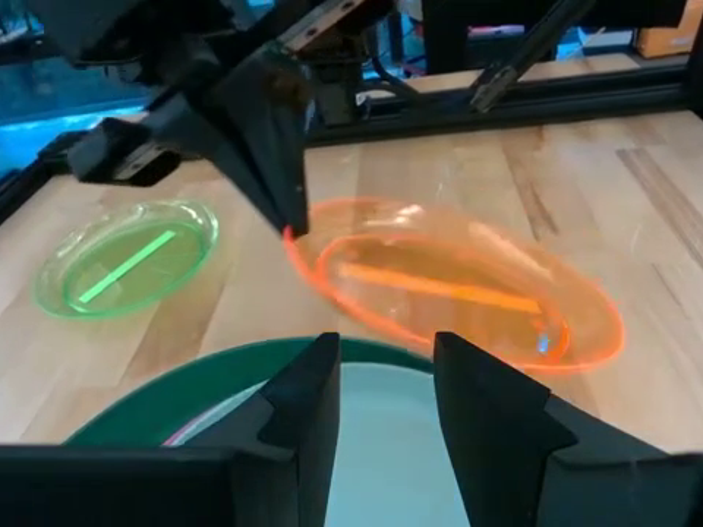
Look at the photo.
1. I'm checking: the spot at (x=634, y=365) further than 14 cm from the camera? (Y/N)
Y
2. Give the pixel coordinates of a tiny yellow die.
There isn't a tiny yellow die in this view.
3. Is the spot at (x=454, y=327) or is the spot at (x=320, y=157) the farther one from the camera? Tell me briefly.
It would be the spot at (x=320, y=157).
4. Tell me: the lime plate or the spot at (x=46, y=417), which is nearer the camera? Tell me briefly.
It looks like the spot at (x=46, y=417) is nearer.
